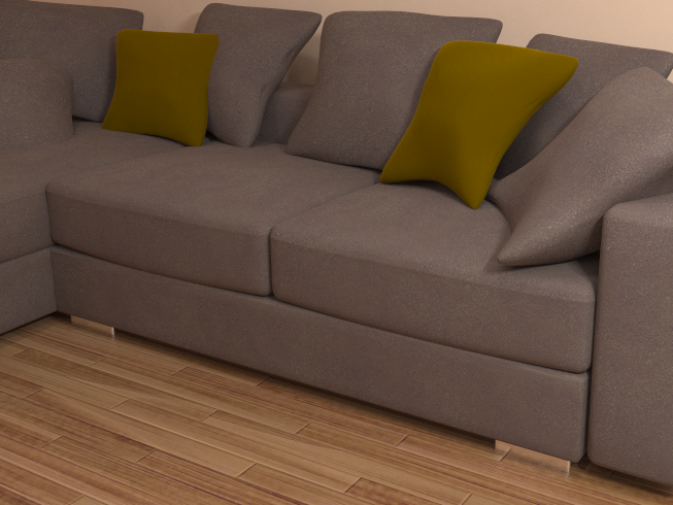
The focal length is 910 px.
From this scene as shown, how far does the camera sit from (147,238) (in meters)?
3.07

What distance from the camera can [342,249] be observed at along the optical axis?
8.64 ft

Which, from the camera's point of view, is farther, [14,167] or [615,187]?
[14,167]

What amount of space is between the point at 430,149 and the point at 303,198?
0.45 metres

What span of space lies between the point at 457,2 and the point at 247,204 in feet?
4.74

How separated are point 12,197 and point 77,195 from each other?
22 cm

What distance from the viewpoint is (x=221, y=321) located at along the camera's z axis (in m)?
3.00

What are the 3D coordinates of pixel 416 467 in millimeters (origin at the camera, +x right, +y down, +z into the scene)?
(220, 584, 2512)

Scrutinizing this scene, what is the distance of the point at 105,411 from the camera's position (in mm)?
2861

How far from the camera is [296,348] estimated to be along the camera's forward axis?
285 cm

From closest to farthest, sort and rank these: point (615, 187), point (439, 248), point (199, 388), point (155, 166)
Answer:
1. point (615, 187)
2. point (439, 248)
3. point (199, 388)
4. point (155, 166)

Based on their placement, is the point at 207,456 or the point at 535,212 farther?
the point at 207,456

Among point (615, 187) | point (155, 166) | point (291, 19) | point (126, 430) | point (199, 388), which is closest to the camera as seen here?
point (615, 187)

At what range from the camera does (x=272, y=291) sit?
2889 millimetres

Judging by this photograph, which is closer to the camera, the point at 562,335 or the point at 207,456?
the point at 562,335

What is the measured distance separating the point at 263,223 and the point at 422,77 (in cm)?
87

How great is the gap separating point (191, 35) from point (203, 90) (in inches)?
11.2

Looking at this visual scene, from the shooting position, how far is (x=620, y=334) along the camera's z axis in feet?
7.29

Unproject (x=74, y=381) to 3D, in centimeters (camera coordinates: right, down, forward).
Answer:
(-84, 42, 306)

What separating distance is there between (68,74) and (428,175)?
1.93 meters

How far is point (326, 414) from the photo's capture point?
9.18ft

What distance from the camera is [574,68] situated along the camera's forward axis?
270 cm

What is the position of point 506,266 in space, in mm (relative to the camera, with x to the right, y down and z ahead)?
(450, 37, 2399)
